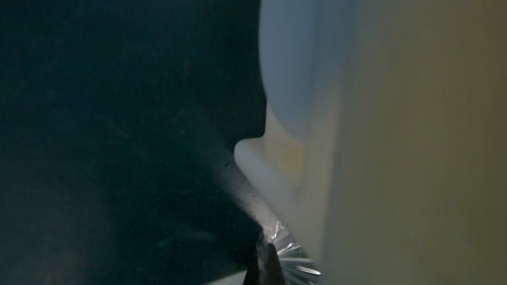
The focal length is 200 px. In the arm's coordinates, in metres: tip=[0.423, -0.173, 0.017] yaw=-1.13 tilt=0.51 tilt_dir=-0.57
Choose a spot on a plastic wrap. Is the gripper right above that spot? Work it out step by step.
Plastic wrap: pixel (291, 253)
Where the gripper would land: (265, 239)
Error right in the picture ≈ 0.012 m
Error up in the picture ≈ -0.007 m
Picture right, in the arm's axes = (cos(yaw), sin(yaw)) = (cos(-1.13), sin(-1.13)) = (0.427, -0.904)
Picture up, in the arm's axes = (-sin(yaw), cos(yaw)) = (0.904, 0.427)
Move = error right * picture right + error up * picture up = 0.012 * (0.427, -0.904) + (-0.007) * (0.904, 0.427) = (-0.001, -0.014) m
New position = tip + move = (0.423, -0.173) + (-0.001, -0.014) = (0.422, -0.187) m
Length of the move = sqrt((-0.001)^2 + (-0.014)^2) = 0.014 m
Lined up (within 0.02 m)? 0.014 < 0.02, so yes
